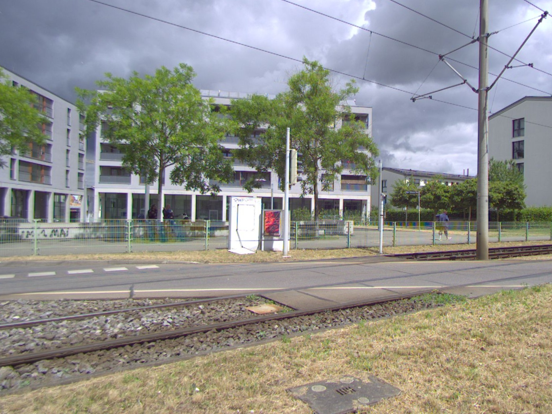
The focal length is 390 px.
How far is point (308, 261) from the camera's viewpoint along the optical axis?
10567mm

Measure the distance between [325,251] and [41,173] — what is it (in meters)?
49.5

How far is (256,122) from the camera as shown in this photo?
20.5 metres

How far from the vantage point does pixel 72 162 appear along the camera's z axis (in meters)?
59.2

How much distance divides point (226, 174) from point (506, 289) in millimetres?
14172

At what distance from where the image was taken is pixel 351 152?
2177 centimetres

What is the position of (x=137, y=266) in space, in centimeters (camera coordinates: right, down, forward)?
(-330, 138, 967)

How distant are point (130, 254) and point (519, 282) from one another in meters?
9.50

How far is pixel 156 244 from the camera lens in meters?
14.7

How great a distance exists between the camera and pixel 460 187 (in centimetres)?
3077

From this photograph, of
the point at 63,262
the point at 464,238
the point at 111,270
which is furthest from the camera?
the point at 464,238

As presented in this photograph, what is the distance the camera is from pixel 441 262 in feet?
34.5

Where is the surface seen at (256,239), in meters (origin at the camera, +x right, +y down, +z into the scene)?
(-0.69, 1.13, 14.37)

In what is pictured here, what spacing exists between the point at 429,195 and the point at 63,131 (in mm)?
49500

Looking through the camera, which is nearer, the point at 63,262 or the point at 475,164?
the point at 63,262

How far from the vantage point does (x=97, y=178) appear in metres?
51.0

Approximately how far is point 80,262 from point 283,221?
5.93 metres

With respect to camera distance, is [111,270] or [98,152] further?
[98,152]

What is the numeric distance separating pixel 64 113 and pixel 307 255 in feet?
181

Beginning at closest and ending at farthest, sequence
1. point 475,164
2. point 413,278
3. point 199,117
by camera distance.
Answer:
point 413,278 → point 475,164 → point 199,117

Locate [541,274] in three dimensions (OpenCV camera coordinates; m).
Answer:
(6.06, 1.47, 8.49)

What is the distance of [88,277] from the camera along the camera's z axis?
8.09 meters
